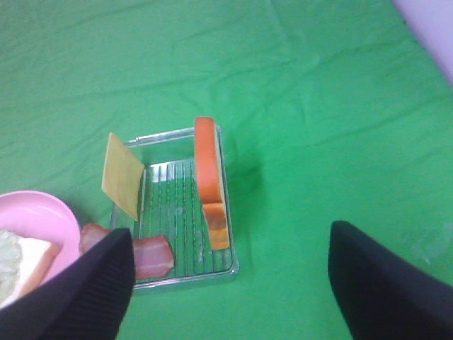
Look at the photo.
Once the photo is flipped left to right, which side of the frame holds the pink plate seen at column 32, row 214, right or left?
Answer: Right.
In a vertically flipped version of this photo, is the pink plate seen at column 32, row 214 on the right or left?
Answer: Left.
